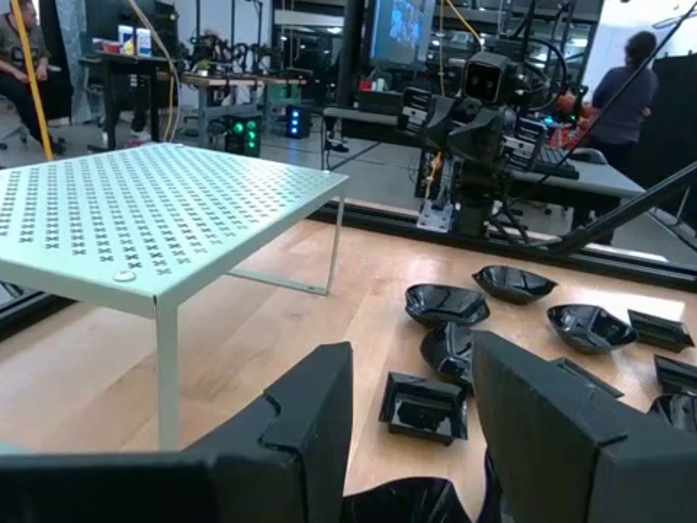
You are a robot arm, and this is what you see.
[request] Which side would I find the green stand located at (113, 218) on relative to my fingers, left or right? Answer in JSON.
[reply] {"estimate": "left"}
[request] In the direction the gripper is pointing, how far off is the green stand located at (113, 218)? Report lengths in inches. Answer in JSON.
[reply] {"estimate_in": 7.0}
